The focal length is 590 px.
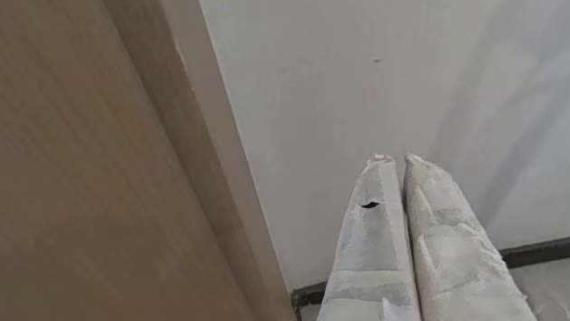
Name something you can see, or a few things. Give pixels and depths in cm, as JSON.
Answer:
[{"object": "white wall", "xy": [494, 6], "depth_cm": 40.5}]

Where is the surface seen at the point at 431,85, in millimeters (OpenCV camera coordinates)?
(117, -59, 465)

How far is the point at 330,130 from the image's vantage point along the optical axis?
1.635 feet

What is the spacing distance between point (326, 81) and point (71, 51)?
26.8 centimetres

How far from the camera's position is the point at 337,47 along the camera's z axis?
1.378 ft

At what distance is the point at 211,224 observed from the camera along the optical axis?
30.3 centimetres

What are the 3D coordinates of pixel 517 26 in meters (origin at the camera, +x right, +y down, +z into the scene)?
(0.169, -0.097, 0.422)

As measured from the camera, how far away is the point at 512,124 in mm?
519

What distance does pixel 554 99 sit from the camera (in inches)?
19.63

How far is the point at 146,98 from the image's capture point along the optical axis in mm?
223

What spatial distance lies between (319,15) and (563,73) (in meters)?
0.219

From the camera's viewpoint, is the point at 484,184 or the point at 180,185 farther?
the point at 484,184

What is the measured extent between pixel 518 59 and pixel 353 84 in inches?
5.15

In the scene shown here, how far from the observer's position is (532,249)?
78.0 centimetres

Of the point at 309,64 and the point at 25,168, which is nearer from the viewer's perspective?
the point at 25,168

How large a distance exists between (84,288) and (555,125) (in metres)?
0.425

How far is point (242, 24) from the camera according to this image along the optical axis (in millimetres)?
391

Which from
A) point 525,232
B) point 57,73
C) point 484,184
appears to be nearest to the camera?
point 57,73
